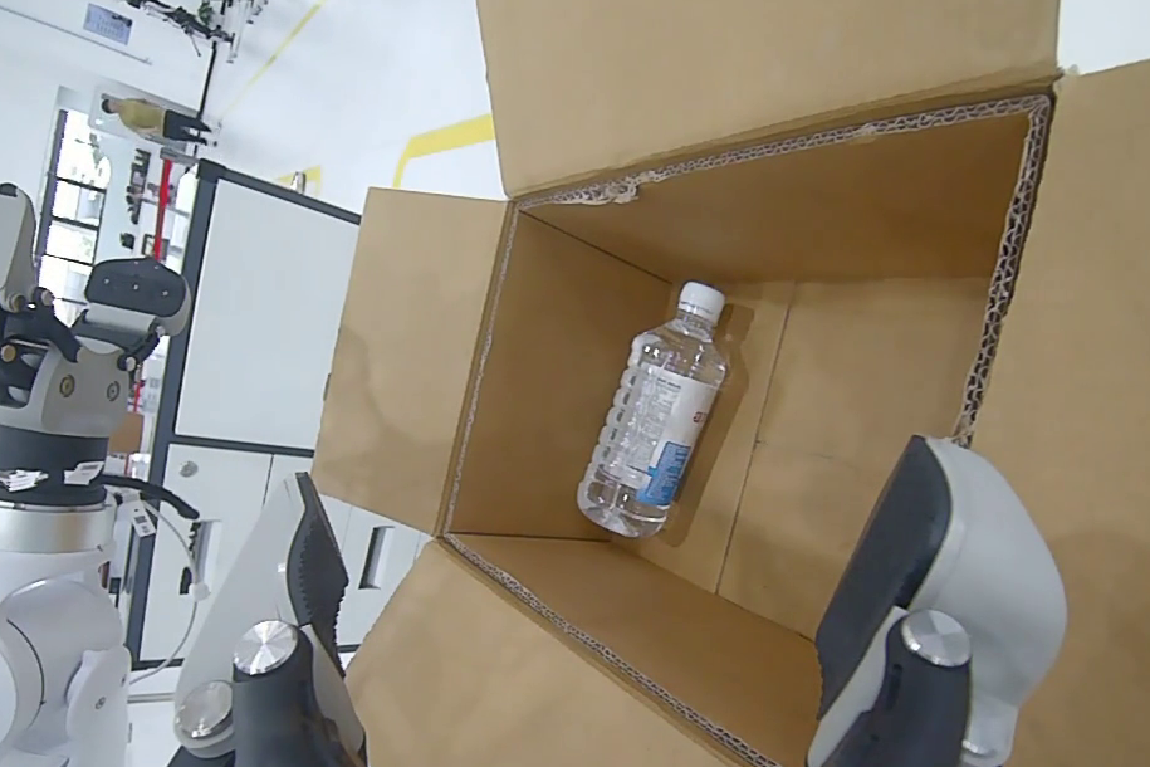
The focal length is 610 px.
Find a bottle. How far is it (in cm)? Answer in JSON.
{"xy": [671, 381], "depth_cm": 41.6}
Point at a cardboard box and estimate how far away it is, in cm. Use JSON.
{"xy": [772, 72], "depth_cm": 22.5}
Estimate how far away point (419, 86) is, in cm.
266.5
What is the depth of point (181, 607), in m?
0.809
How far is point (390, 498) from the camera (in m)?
0.426
